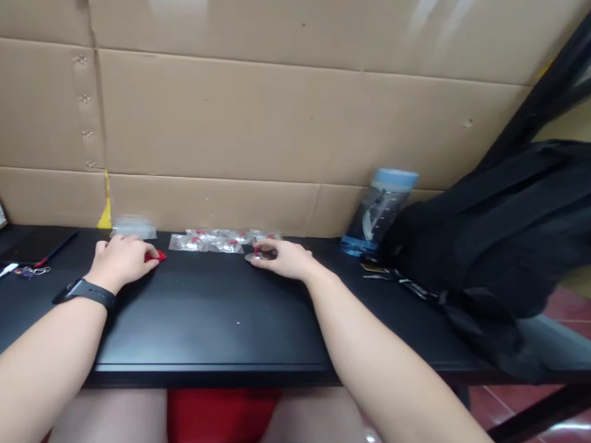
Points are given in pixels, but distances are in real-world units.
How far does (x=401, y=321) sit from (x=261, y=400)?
0.323m

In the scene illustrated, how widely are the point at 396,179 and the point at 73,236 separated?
0.671m

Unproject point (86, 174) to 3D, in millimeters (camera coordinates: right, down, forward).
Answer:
(-415, -128, 458)

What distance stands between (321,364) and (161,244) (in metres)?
0.374

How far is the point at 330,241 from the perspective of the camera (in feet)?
2.432

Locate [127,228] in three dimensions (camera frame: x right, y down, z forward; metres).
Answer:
(-0.361, 0.020, 0.524)

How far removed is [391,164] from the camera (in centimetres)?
68.4

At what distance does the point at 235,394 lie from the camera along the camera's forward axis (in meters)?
0.504

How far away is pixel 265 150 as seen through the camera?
1.874 ft

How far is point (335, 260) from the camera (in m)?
0.701

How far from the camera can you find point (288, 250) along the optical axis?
492mm

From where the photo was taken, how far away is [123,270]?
1.072 feet

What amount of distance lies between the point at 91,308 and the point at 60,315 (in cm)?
3.2

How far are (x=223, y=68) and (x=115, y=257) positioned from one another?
1.489 ft

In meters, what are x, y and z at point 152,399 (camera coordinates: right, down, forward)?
(-0.202, 0.345, 0.355)

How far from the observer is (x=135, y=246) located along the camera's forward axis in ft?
1.225

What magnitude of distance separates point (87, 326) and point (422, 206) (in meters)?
0.695

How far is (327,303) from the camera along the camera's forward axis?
1.333ft
